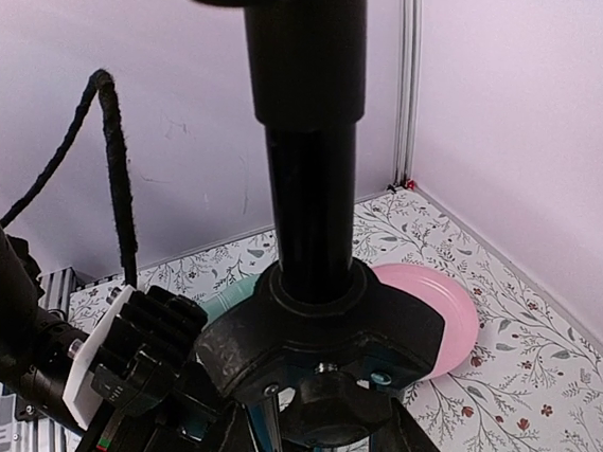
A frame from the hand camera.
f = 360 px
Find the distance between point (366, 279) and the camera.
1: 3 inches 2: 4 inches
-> 2
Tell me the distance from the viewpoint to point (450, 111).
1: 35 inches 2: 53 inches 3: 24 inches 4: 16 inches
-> 3
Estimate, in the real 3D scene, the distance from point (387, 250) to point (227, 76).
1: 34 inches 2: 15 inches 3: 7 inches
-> 2
